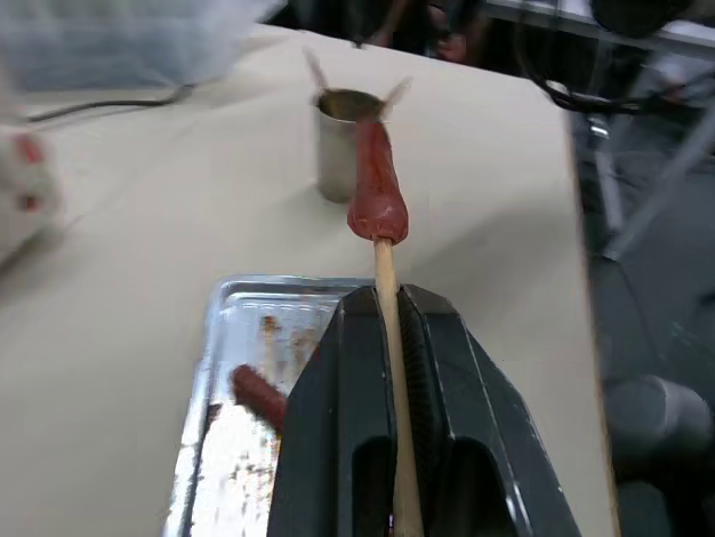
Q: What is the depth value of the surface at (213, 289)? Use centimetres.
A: That's 31.5 cm.
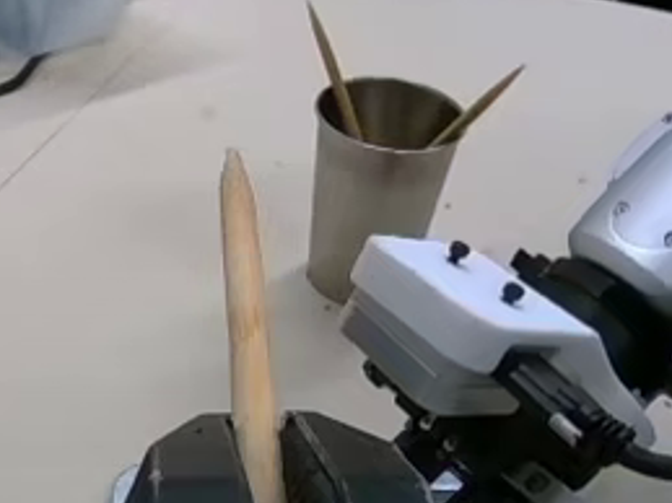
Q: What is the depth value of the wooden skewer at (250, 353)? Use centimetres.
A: That's 11.1 cm.
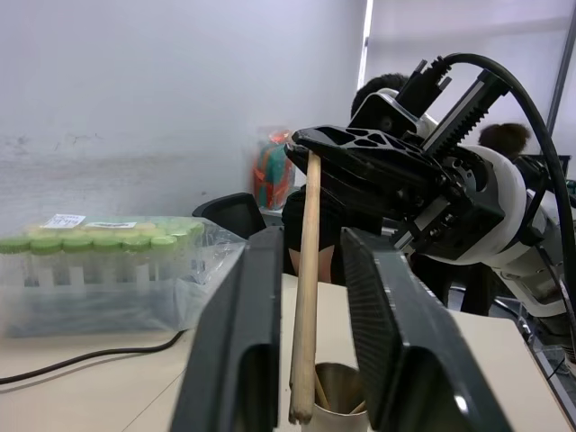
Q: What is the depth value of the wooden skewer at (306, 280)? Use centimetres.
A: That's 9.5 cm.
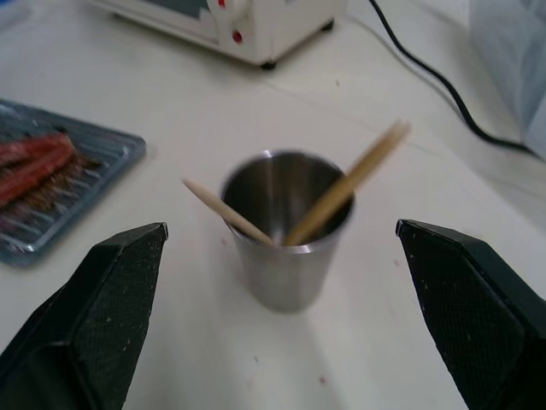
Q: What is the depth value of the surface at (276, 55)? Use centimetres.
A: That's 37.8 cm.
